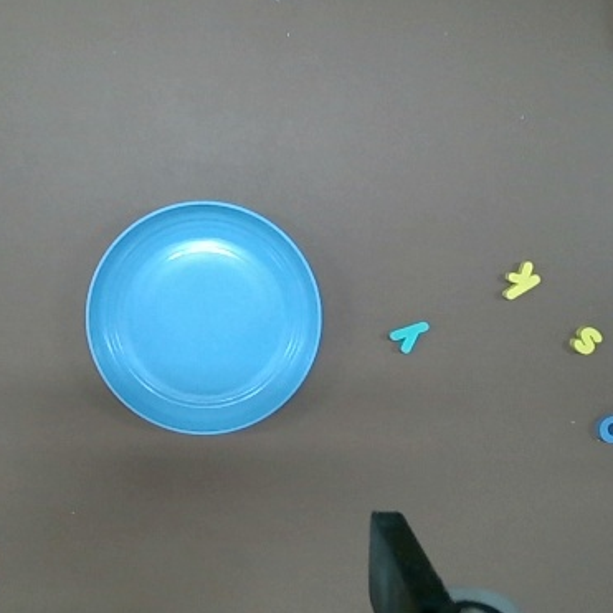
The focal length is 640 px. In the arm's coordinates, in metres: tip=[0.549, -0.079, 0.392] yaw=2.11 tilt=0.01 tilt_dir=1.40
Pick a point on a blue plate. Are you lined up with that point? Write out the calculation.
Blue plate: at (204, 319)
Spot straight below the gripper: (209, 313)
Error right in the picture: about -0.004 m
Error up in the picture: about -0.005 m
Picture right, in the arm's axes = (cos(yaw), sin(yaw)) = (cos(2.11), sin(2.11)) = (-0.513, 0.858)
Picture up, in the arm's axes = (-sin(yaw), cos(yaw)) = (-0.858, -0.513)
Move = error right * picture right + error up * picture up = -0.004 * (-0.513, 0.858) + (-0.005) * (-0.858, -0.513) = (0.006, -0.001) m
Goal = tip + move = (0.549, -0.079) + (0.006, -0.001) = (0.555, -0.080) m
Length of the move = sqrt(0.006^2 + (-0.001)^2) = 0.006 m
Lined up (within 0.02 m)? 0.006 < 0.02, so yes
